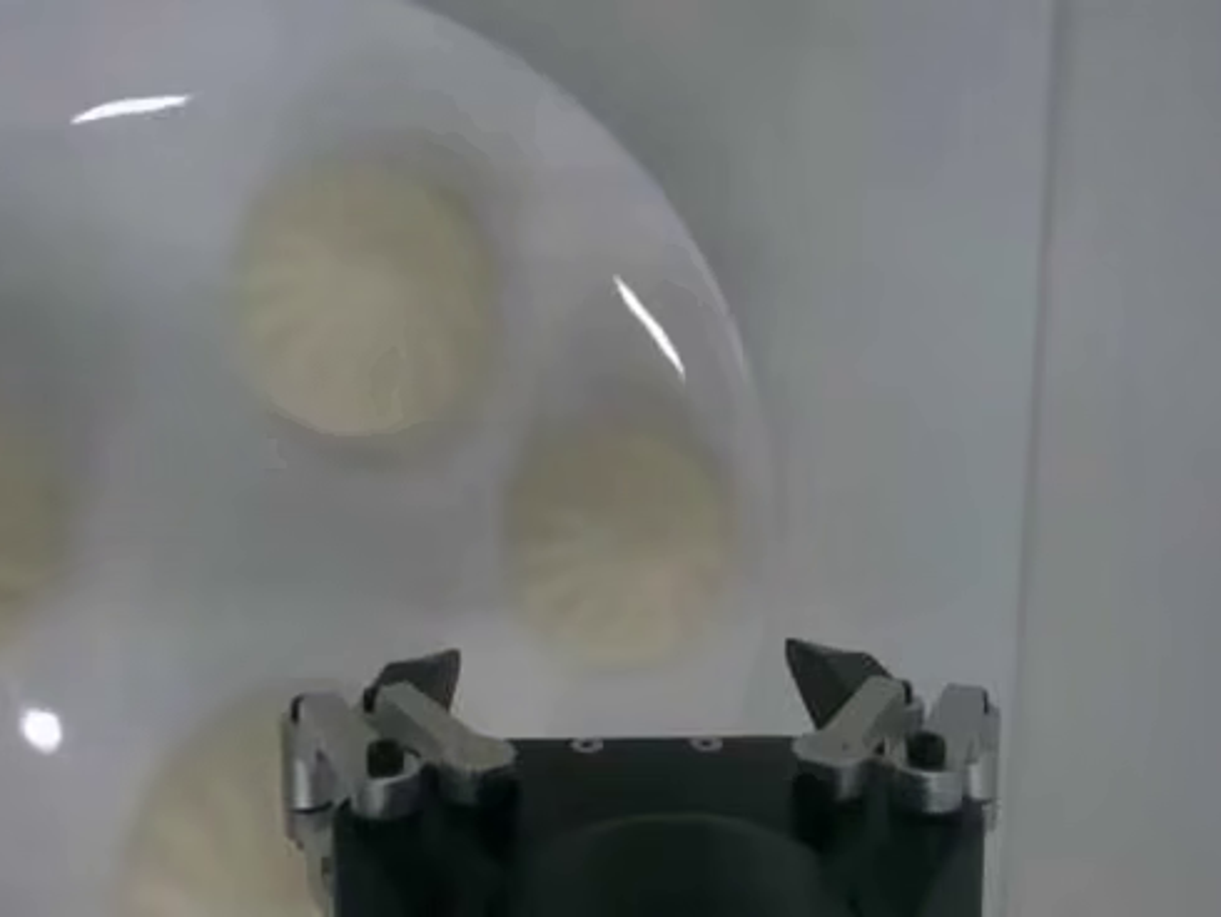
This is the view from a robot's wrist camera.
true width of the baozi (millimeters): 83
